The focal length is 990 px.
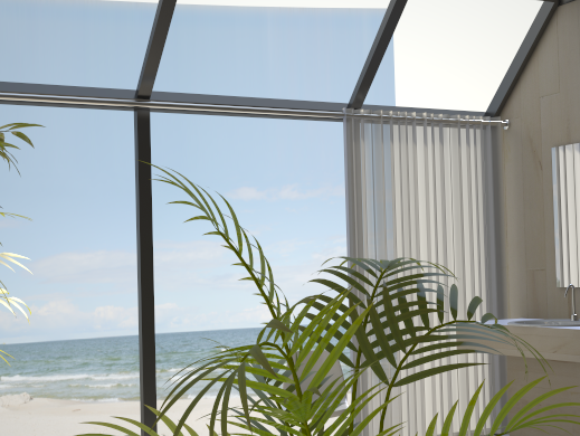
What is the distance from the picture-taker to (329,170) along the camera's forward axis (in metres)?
16.6

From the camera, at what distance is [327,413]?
1.53m

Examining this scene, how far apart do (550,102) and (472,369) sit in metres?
1.77

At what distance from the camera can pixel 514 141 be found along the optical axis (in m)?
6.51

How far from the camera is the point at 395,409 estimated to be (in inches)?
238

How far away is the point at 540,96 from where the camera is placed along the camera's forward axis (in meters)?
6.30

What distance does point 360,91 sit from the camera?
19.9ft

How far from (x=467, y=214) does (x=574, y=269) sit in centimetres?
78

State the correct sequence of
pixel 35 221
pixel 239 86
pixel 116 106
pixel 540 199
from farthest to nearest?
pixel 239 86, pixel 35 221, pixel 540 199, pixel 116 106

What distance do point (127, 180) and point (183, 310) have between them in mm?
2274

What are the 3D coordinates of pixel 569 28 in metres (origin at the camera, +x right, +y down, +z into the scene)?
(1.71, -1.16, 6.07)

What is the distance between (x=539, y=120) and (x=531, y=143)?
0.53 ft

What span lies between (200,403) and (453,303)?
14389mm

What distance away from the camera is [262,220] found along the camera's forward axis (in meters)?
16.4

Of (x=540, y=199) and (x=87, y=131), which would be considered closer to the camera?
(x=540, y=199)

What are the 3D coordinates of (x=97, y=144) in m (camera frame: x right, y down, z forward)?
(-3.06, -1.16, 15.79)

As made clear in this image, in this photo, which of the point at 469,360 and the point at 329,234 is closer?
the point at 469,360

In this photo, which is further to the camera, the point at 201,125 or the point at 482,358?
the point at 201,125

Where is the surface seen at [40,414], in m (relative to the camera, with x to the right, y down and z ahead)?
(-3.85, 3.03, 15.25)

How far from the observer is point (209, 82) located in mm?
16326

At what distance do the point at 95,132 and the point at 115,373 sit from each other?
152 inches

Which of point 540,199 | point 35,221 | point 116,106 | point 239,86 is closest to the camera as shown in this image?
point 116,106

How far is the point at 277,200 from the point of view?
16.4 meters
